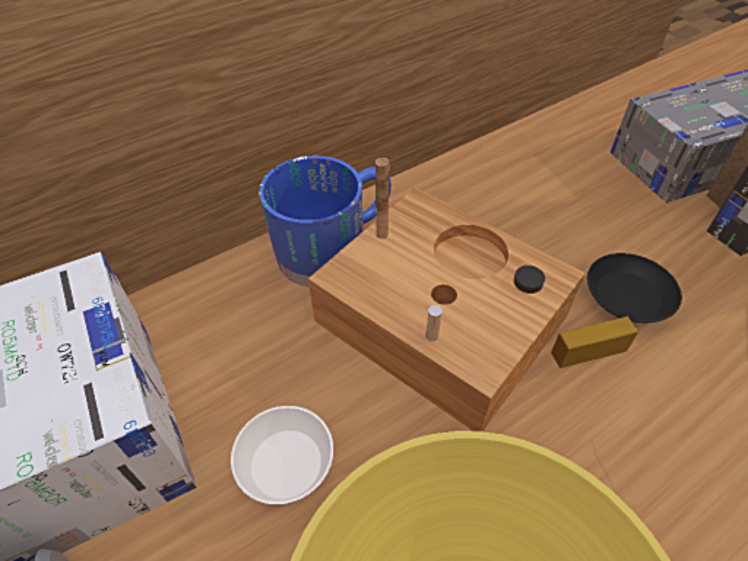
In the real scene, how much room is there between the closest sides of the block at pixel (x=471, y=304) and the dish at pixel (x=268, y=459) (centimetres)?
6
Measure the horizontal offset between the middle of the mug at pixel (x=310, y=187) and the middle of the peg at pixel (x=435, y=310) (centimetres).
15
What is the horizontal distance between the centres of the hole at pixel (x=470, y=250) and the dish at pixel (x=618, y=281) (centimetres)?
13
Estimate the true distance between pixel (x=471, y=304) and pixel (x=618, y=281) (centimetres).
15
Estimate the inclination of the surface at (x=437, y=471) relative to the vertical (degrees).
37
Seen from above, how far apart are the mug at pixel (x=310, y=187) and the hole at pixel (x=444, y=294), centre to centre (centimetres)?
13
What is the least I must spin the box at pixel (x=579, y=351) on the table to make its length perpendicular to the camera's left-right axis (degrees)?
76
